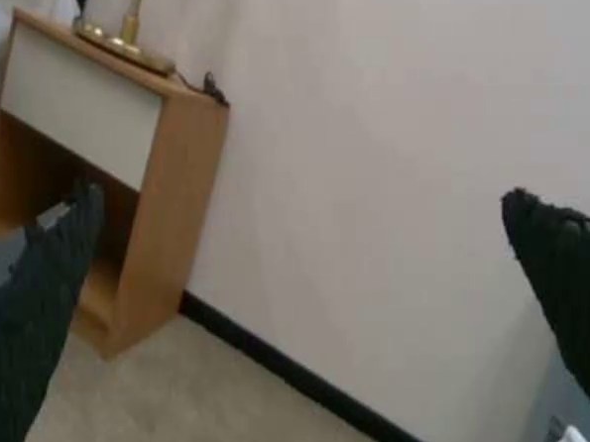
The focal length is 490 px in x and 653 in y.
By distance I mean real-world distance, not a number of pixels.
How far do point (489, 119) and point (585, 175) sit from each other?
214 millimetres

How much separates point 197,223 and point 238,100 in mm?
262

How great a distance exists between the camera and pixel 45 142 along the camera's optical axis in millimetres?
1165

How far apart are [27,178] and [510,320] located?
1.162 metres

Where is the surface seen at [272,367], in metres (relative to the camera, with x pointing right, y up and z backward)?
(-0.060, -0.279, -1.240)

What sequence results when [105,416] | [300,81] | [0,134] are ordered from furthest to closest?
[300,81]
[0,134]
[105,416]

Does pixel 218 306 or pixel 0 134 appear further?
pixel 218 306

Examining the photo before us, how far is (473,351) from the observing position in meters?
1.142

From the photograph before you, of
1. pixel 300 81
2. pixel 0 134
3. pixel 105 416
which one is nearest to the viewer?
pixel 105 416

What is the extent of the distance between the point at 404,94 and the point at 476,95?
0.158 m

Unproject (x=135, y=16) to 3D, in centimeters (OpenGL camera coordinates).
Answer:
(-36.5, 35.1, -107.5)

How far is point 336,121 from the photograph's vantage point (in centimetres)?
119.5

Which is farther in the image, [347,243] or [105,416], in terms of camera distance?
[347,243]

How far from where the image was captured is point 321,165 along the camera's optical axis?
1205 millimetres

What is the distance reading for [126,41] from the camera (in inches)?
40.90

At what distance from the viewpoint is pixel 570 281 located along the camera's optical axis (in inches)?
4.18

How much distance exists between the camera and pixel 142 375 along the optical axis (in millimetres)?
994

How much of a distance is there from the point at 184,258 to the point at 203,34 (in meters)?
0.450

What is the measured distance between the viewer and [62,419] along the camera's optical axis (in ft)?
2.622

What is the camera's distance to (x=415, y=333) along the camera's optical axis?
1.167 meters

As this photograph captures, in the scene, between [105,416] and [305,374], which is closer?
[105,416]

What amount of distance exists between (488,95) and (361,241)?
0.378 metres

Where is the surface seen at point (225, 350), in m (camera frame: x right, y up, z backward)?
(-0.178, -0.246, -1.229)
